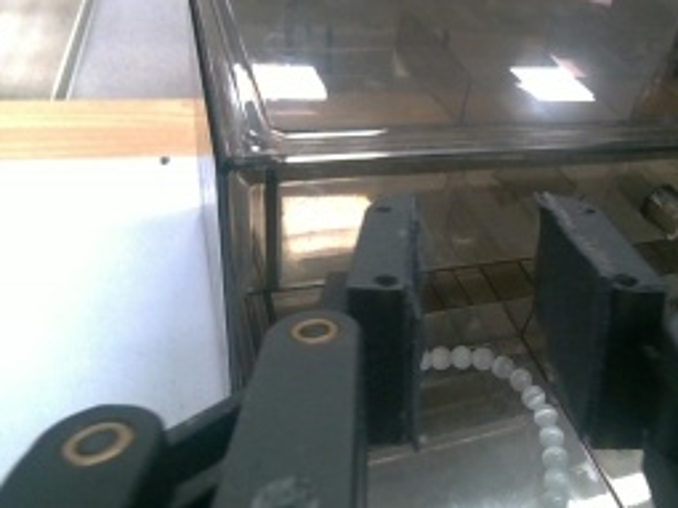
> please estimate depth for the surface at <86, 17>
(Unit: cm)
About 226.3 centimetres
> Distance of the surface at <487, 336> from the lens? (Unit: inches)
About 6.1 inches
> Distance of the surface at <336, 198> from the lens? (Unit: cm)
About 10.7 centimetres
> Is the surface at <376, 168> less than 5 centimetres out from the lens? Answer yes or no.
No
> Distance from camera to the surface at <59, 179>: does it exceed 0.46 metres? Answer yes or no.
No
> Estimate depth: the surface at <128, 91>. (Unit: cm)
About 181.9 centimetres
